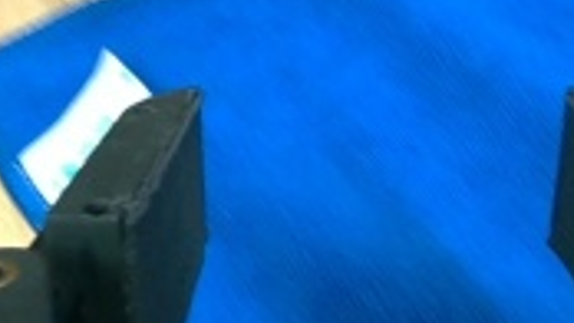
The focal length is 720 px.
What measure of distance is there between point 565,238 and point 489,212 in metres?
0.057

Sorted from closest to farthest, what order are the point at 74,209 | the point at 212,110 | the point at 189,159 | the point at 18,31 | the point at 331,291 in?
the point at 74,209 < the point at 189,159 < the point at 331,291 < the point at 212,110 < the point at 18,31

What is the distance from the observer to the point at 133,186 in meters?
0.075

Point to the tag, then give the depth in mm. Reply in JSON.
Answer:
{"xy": [77, 123], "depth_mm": 174}

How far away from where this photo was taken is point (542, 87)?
16.6 centimetres

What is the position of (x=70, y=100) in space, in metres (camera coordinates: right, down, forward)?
(-0.053, -0.015, 0.178)

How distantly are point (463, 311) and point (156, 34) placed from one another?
0.333ft

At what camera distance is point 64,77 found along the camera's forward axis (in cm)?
18.1

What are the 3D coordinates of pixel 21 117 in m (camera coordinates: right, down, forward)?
(-0.064, -0.011, 0.177)

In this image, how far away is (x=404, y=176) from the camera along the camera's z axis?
0.159 meters

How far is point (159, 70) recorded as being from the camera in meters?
0.179

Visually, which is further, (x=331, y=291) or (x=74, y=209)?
(x=331, y=291)

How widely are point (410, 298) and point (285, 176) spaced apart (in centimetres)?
3.8

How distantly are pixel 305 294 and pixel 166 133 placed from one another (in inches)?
2.83

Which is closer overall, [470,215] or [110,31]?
[470,215]

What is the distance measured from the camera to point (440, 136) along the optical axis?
0.535 ft

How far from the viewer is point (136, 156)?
8.2 centimetres

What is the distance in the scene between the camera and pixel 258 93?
0.174 m
